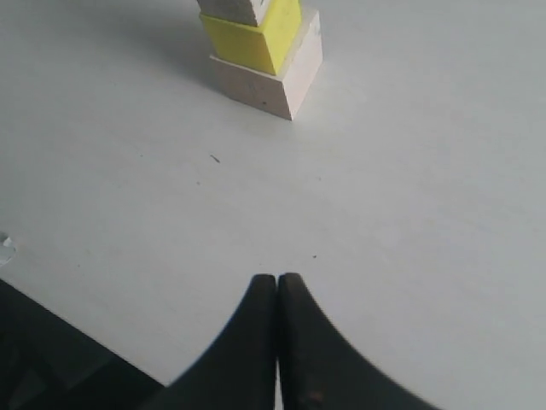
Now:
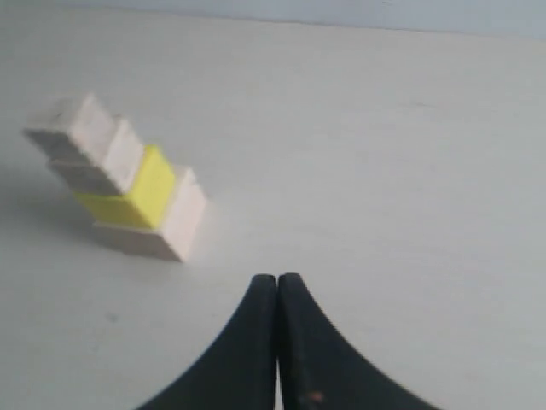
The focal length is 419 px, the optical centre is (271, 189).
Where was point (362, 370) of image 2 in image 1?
on the gripper
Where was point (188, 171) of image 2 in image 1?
[316, 16]
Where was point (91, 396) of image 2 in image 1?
[189, 230]
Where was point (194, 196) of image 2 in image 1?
[315, 49]
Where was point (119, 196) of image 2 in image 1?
[251, 25]
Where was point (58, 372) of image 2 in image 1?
[159, 203]
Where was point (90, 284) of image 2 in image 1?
[193, 127]
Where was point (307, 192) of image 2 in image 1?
[442, 66]
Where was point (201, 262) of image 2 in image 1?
[309, 124]
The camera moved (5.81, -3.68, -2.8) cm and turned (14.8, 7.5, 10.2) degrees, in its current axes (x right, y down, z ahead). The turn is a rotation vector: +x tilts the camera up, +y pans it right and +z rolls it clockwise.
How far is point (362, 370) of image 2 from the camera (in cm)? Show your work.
Match in image 1: it moves with the camera, so can't triangulate
Depth: about 7.2 cm
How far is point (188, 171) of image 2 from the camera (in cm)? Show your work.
Match in image 1: (316, 16)
Lens distortion: small
Corrected for the turn = (316, 16) rotated by (-14.8, -7.5, -10.2) degrees = (240, 133)
Parallax in x = 240 - 188 = 52 px
Pixels from centre = 240 - 271 = -31 px
Depth = (focal length * move right - pixels from centre * move ahead) / parallax = (419 * 5.81 - (-31) * (-2.8)) / 52 = (2434.39 - 86.8) / 52 = 2347.59 / 52 = 45.1 cm
